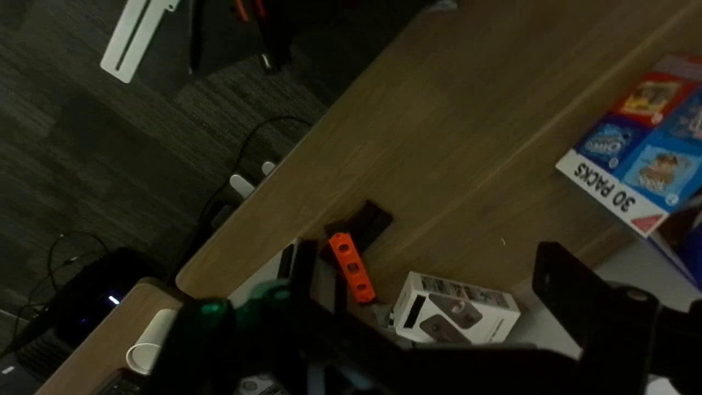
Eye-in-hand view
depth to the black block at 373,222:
776 millimeters.
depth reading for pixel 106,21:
1296 millimeters.
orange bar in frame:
Yes.
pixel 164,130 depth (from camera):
1485 millimeters.
